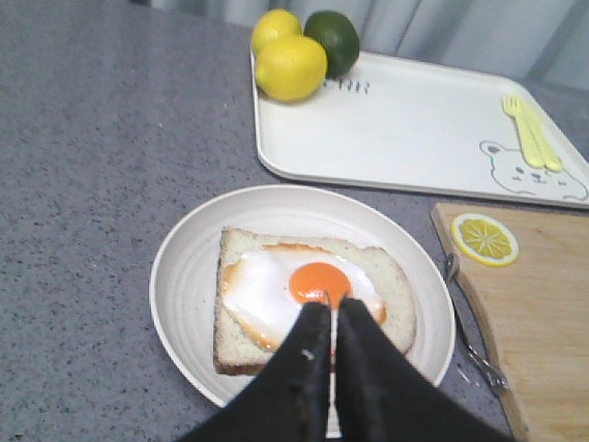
Picture-wise, is the bread up or down from the egg?
=> down
To back off from the cutting board at pixel column 569, row 316, should the gripper slide right or left?
=> left
In this wrist camera shot, should the bread be moved to the right or to the left to line up with the gripper?
=> right
To end up at the cutting board at pixel column 569, row 316, should the egg be nudged left or right?
=> right
Moving the gripper 20 centimeters ahead, are its fingertips carried past the bread?
=> Yep
